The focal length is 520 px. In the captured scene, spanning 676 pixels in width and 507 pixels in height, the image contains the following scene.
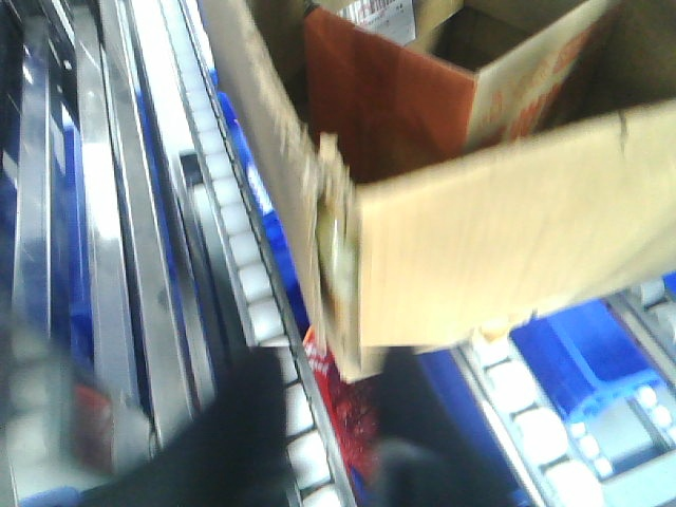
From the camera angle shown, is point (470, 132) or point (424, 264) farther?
point (470, 132)

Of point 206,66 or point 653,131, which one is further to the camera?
point 206,66

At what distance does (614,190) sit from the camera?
0.223m

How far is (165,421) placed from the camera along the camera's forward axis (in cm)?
35.2

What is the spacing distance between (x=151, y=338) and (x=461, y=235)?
269 mm

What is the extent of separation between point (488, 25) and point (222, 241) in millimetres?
306

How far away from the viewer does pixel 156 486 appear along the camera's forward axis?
2.69 inches

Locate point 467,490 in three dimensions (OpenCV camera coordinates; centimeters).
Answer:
(2.0, 3.7, 7.4)

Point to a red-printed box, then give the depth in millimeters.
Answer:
(391, 106), 344 millimeters

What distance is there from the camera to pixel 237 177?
1.740 feet

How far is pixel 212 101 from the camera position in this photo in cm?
60.6

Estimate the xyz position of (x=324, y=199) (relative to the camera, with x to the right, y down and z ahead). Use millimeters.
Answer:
(0, -12, 191)

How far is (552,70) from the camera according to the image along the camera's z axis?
1.112ft

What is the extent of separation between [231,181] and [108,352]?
0.208 metres

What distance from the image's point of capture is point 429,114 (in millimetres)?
316

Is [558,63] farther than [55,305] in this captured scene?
No

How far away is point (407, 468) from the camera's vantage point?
8.0 centimetres

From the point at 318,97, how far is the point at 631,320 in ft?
1.000
